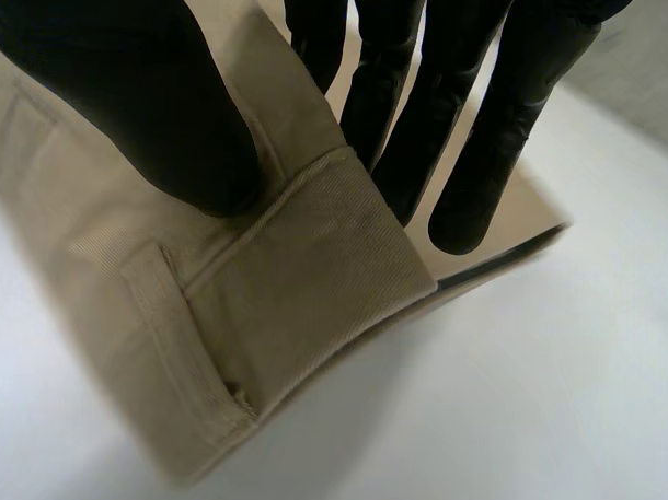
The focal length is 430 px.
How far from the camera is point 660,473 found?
0.204 metres

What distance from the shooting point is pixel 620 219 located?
1.149 ft

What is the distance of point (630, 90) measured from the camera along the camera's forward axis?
1.931 feet

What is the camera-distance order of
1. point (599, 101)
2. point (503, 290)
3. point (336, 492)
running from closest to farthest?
1. point (336, 492)
2. point (503, 290)
3. point (599, 101)

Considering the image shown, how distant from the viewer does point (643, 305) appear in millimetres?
284

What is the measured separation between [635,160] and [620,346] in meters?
0.291

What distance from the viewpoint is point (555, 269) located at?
0.277 meters

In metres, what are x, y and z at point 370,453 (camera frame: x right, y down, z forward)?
(0.014, 0.078, 0.166)

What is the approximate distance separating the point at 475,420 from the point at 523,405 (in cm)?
3.0

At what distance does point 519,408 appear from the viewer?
0.200 m

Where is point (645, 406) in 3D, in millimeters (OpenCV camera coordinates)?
(161, 81, 226)

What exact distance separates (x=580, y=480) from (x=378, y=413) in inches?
3.66

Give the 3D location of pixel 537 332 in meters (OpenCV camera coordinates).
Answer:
(0.110, 0.044, 0.236)

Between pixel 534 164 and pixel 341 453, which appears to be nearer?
pixel 341 453

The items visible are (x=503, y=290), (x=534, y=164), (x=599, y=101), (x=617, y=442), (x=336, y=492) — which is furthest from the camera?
(x=599, y=101)

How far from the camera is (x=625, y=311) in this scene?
0.897 ft

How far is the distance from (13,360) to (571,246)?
0.319m

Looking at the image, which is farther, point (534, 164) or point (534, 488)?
point (534, 164)

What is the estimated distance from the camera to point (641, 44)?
56.1 centimetres

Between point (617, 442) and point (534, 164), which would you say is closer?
point (617, 442)

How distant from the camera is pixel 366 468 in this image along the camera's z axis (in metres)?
0.162

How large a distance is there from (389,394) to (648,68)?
62.3 cm

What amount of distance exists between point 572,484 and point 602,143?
38.3 cm
